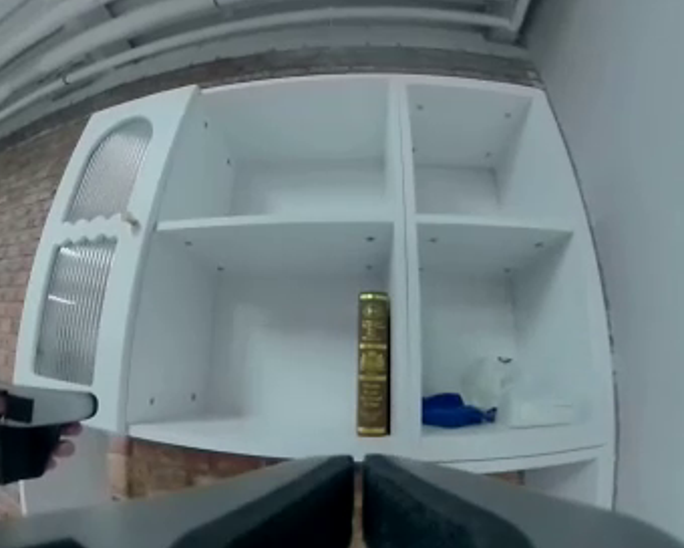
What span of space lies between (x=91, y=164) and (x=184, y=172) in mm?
229

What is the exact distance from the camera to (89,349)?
1.300 feet

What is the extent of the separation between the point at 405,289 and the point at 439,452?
21.2 cm

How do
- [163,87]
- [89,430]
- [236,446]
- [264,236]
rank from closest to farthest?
[236,446]
[264,236]
[89,430]
[163,87]

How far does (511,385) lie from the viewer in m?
0.422

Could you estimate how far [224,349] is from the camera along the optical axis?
2.052ft

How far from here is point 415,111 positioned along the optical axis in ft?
1.928

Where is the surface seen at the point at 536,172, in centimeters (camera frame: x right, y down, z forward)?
(37.3, -20.6, 52.1)

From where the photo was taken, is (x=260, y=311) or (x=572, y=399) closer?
(x=572, y=399)

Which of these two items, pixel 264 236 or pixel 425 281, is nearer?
pixel 264 236

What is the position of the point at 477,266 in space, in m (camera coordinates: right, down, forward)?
(0.266, -0.017, 0.566)

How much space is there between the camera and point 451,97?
1.786ft

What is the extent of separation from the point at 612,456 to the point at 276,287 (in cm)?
67.6

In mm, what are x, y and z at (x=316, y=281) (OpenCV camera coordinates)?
(-54, 15, 658)

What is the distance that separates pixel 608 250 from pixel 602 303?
48.9 cm

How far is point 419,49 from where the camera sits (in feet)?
3.428

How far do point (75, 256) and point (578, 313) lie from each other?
2.778 ft

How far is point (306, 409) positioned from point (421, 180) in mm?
594

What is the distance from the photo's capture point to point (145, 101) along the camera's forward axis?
56.1 cm

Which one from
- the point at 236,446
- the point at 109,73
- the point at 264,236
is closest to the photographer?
the point at 236,446

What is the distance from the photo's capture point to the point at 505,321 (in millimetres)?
592

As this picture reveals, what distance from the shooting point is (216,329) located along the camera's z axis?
0.641 metres
